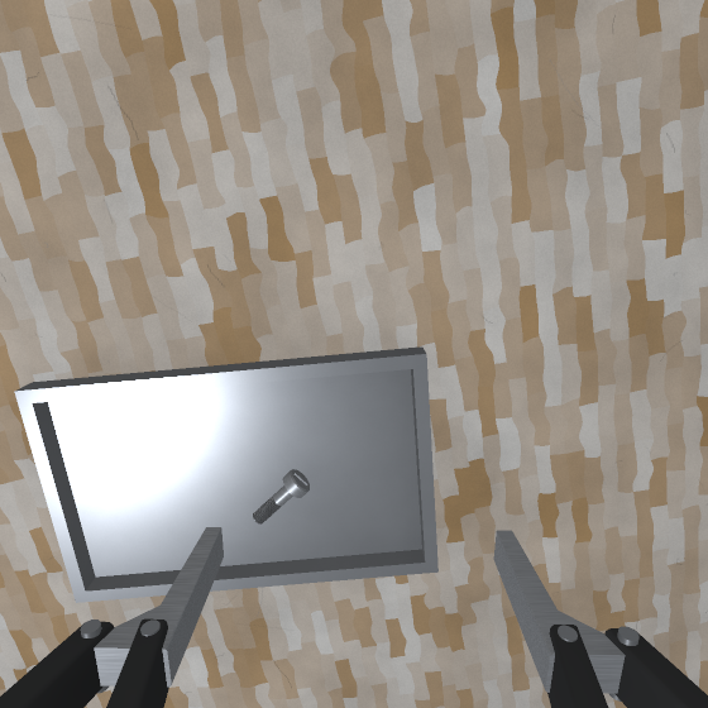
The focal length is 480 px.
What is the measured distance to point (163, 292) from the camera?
25.0cm

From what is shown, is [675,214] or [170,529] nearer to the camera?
[675,214]

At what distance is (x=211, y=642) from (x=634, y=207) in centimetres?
35.2

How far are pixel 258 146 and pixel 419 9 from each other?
0.310 ft

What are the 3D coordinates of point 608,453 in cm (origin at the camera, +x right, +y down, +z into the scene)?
(14.6, 5.7, 27.6)

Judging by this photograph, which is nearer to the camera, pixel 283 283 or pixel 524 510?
pixel 283 283

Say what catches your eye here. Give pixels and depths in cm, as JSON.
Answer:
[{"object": "tray", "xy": [230, 463], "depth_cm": 27.2}, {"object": "bolt", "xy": [291, 488], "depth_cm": 26.0}]

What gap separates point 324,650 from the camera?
0.311m

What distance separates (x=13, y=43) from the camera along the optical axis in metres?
0.220

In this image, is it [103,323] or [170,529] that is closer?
[103,323]

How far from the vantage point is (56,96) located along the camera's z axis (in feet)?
0.740

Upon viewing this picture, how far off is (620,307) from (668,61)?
0.116 metres

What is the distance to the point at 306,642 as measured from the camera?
0.309 metres

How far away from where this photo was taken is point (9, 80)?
0.734ft

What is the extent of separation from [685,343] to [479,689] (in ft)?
0.835

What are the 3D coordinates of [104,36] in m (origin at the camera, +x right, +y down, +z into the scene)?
(-0.113, -0.144, 0.219)

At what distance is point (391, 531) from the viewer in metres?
0.285

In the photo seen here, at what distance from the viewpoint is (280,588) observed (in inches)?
11.73
